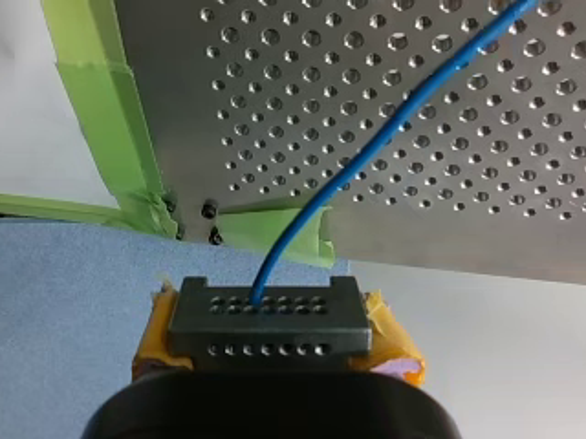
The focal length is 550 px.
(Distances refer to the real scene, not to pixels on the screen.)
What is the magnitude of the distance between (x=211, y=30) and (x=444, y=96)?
0.125 meters

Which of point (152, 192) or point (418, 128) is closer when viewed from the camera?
point (418, 128)

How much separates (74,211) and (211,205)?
0.123 m

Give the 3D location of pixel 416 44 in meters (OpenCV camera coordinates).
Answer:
(0.059, -0.084, 0.274)

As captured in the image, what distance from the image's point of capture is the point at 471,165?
1.080 feet

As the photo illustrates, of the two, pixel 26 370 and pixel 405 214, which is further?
pixel 26 370

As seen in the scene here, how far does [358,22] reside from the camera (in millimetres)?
269

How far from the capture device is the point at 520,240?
0.373 m

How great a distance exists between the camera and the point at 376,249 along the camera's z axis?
15.96 inches

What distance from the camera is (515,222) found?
360 mm

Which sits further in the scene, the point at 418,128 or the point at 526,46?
the point at 418,128

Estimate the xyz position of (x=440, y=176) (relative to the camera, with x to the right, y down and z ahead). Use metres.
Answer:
(0.088, -0.026, 0.339)

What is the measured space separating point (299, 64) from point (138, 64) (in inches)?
3.57

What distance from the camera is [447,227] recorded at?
1.229 ft

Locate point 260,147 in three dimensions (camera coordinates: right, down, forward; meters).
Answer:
(-0.020, -0.045, 0.340)

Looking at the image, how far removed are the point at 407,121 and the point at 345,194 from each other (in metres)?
0.071

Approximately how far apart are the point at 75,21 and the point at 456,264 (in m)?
0.294

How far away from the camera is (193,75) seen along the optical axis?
30.6 cm

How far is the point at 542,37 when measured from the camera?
26.3 centimetres

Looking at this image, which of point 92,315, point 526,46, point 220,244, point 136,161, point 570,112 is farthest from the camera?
point 92,315

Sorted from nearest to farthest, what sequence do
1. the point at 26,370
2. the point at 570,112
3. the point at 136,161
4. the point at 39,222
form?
the point at 570,112 < the point at 136,161 < the point at 39,222 < the point at 26,370

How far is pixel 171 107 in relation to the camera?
325 mm

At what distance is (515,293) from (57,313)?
406 millimetres
